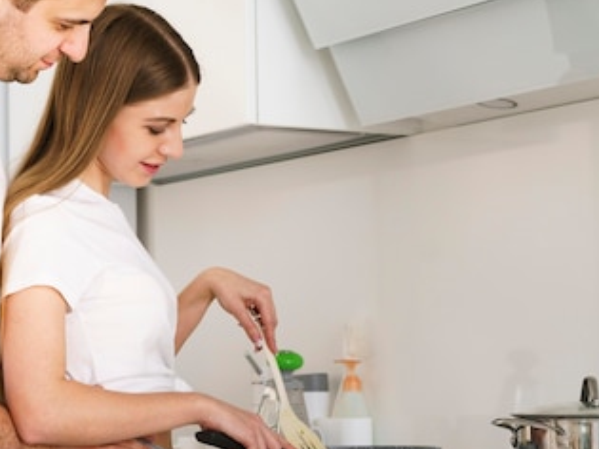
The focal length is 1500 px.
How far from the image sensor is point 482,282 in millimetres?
2497

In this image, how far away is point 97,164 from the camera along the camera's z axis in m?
1.89

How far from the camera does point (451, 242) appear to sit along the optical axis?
101 inches

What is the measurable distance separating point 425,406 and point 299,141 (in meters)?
0.53

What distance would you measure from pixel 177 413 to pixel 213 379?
1.29m

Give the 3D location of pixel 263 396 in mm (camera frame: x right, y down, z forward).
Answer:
(-54, 258, 2246)

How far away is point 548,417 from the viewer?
6.79 feet

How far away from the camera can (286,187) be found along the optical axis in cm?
290

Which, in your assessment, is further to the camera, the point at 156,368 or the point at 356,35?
the point at 356,35

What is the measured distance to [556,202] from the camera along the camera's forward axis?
93.7 inches

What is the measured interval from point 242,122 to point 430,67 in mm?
338

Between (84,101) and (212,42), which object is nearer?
(84,101)

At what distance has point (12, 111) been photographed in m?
3.11

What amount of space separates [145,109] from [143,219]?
1429 millimetres

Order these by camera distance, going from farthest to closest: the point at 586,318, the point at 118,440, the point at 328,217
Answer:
the point at 328,217, the point at 586,318, the point at 118,440

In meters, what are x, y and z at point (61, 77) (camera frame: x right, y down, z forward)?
(-0.30, -0.18, 1.86)

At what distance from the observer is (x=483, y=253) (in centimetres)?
250

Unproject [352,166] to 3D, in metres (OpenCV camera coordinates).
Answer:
(0.10, -0.11, 2.76)

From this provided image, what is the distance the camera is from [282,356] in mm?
2528

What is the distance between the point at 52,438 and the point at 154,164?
42cm

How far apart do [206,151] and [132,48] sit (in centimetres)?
95

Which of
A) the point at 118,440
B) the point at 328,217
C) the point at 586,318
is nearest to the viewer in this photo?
the point at 118,440
